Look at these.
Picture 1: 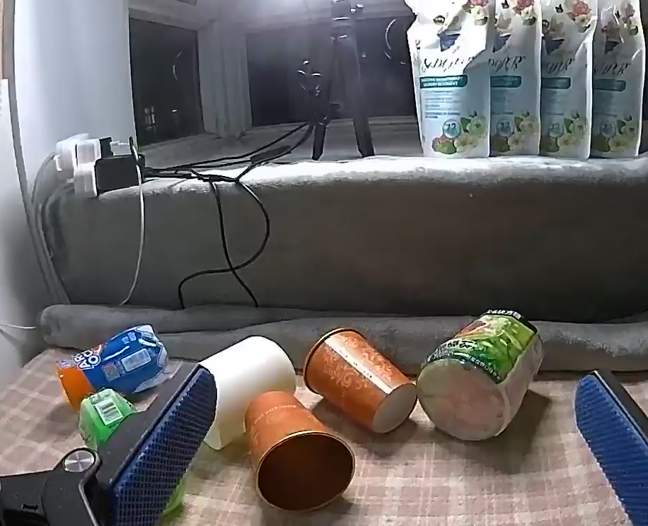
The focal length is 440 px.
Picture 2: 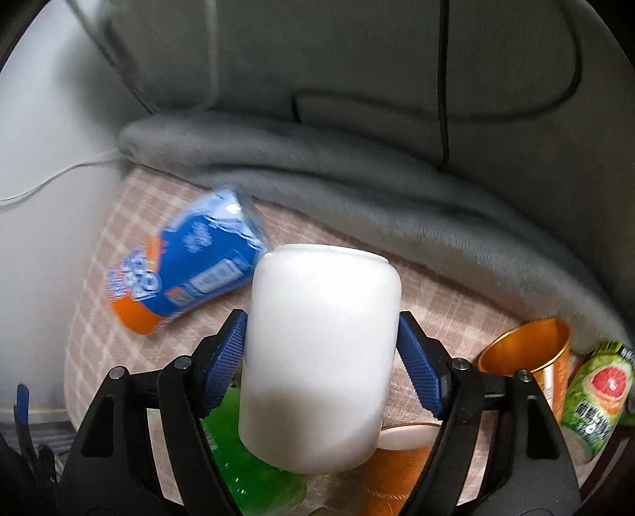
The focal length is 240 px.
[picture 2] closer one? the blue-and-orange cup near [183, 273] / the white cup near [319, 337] white cup
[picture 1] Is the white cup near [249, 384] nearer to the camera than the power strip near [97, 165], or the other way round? white cup
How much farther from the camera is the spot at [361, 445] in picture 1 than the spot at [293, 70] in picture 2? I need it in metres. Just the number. 0.222
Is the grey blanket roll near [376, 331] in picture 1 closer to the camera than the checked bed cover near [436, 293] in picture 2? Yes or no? No
